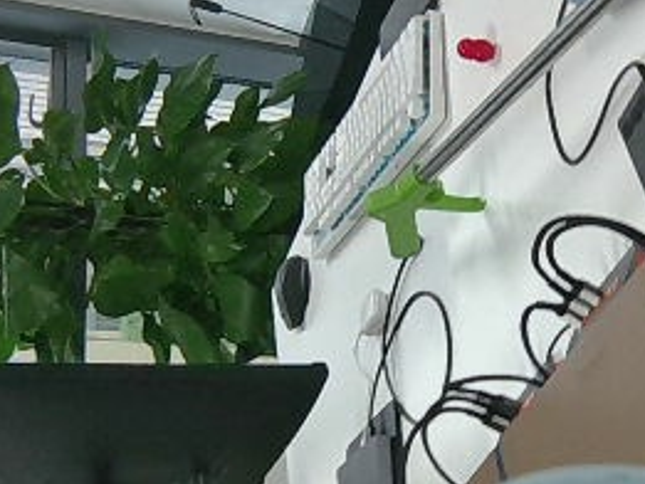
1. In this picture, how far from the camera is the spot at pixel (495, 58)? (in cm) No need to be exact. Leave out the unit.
109
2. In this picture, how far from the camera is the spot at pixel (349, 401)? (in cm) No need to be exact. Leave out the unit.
142
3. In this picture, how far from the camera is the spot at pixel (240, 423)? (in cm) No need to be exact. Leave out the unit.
111
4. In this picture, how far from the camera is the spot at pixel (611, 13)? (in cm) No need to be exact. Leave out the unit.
89
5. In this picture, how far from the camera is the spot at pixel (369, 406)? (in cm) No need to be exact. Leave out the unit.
135
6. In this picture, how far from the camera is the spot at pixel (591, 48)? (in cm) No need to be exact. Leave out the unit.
92
